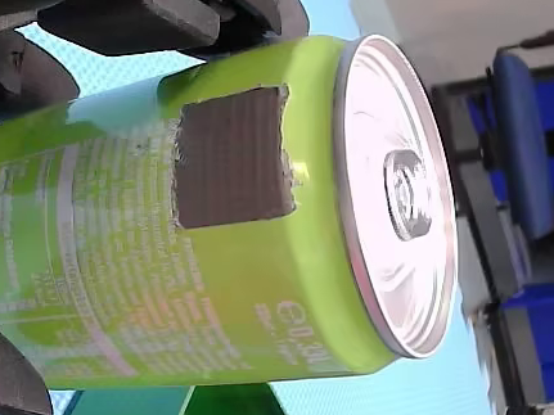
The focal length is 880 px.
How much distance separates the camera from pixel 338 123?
12.1 centimetres

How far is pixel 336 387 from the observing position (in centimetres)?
46.7

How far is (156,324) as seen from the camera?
0.133 metres

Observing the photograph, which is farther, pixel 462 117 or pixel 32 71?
pixel 462 117

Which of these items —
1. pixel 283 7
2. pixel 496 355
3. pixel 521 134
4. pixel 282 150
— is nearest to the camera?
pixel 282 150

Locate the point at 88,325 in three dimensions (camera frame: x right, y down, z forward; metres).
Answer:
(-0.031, 0.019, 0.138)

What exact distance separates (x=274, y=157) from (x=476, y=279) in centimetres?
311.2

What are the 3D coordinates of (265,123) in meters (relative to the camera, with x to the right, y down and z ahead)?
(-0.002, -0.012, 0.122)

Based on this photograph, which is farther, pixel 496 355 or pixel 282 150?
pixel 496 355

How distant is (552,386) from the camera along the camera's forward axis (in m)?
3.436

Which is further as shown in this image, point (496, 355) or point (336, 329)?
point (496, 355)

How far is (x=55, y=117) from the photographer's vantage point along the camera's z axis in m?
0.149

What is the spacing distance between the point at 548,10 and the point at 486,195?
769mm

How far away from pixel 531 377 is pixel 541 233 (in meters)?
1.517

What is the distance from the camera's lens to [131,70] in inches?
12.97

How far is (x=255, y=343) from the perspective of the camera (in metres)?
0.129

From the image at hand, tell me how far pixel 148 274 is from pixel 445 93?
8.514ft

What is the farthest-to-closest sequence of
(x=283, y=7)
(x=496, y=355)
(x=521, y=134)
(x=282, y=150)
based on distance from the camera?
(x=496, y=355) → (x=521, y=134) → (x=283, y=7) → (x=282, y=150)

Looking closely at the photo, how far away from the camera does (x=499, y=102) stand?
2.079 meters

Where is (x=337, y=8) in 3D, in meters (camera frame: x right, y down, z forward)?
(0.043, -0.132, 0.557)

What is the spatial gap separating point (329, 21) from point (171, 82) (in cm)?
41.8

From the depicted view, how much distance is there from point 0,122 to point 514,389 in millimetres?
3533

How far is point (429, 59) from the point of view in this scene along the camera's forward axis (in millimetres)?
2692
